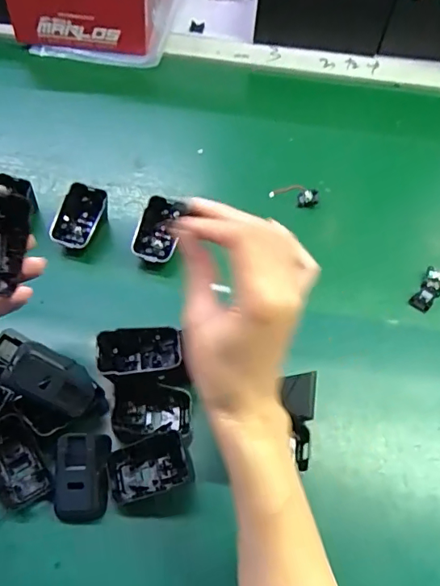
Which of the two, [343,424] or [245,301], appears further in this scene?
[343,424]

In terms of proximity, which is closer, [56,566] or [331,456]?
[56,566]

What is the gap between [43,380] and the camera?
37.1 cm

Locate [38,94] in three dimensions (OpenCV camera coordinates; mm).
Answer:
(-253, -272, 699)

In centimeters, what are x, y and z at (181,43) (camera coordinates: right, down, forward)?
(-5.8, -36.7, 76.4)

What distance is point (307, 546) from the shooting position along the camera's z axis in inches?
11.01

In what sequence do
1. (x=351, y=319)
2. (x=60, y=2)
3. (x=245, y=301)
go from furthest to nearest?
(x=60, y=2) > (x=351, y=319) > (x=245, y=301)

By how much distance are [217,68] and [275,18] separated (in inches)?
4.26

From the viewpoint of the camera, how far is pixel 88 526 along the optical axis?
0.370m

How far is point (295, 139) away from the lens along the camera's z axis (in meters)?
0.651

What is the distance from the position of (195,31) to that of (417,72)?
1.099 ft

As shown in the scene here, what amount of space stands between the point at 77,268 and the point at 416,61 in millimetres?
571

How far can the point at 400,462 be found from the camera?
41.5 centimetres

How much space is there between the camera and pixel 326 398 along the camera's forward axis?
425 mm

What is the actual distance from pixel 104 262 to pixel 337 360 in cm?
26.2

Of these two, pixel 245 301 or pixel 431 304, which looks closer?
pixel 245 301

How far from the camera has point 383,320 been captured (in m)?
0.489

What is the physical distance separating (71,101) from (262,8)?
29.7 centimetres

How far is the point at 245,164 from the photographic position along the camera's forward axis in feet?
2.197

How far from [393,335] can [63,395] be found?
31.2cm

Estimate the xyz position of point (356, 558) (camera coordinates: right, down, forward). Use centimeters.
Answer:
(10.9, 21.4, 37.7)

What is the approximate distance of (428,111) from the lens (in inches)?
27.13

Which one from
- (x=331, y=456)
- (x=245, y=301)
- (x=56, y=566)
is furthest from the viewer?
(x=331, y=456)
